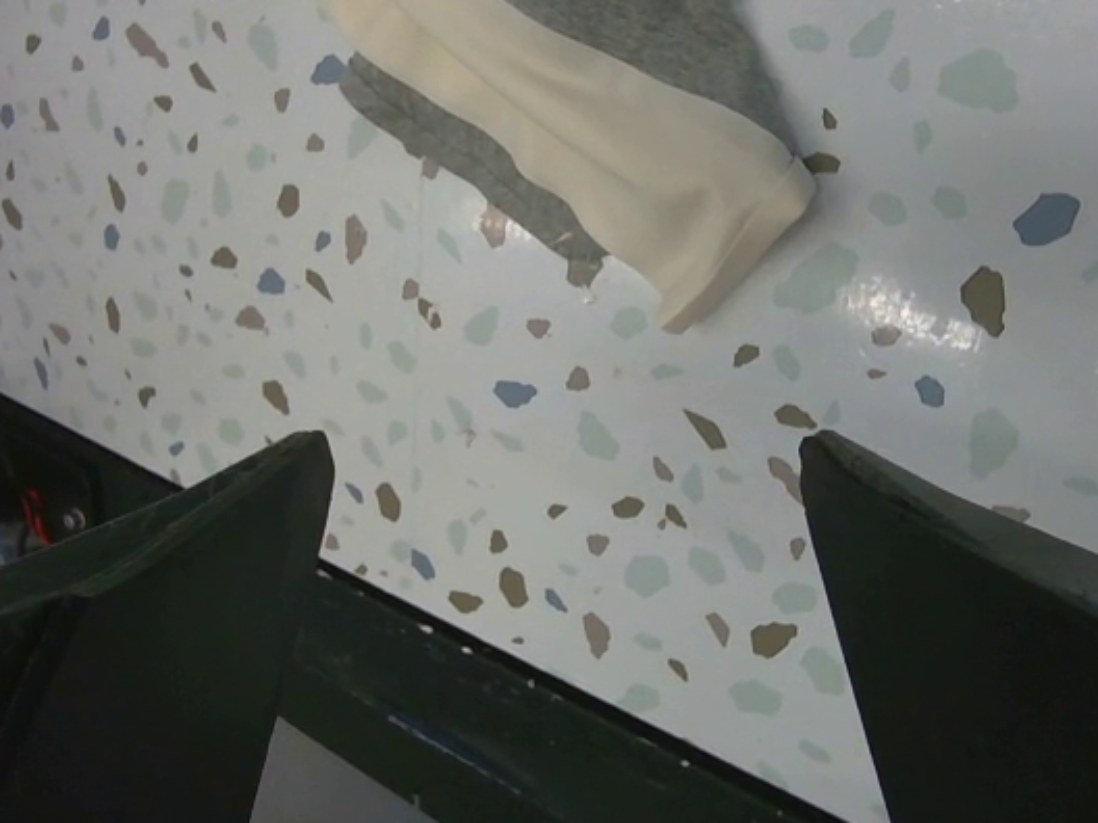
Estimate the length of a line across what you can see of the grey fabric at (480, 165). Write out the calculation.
True span ~ 11.1 cm
Endpoints: (346, 73), (602, 249)
Span in the image = sqrt((602 - 346)**2 + (249 - 73)**2) = 311 px
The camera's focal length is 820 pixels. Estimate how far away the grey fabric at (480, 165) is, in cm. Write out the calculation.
Distance = focal length * true span / span in the image = 820 * 11.1 / 311 = 29.3 cm
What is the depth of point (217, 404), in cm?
41.7
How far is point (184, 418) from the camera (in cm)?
43.6
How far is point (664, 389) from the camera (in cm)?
28.3
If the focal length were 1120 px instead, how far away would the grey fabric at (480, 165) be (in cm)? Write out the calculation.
Distance = focal length * true span / span in the image = 1120 * 11.1 / 311 = 40.0 cm
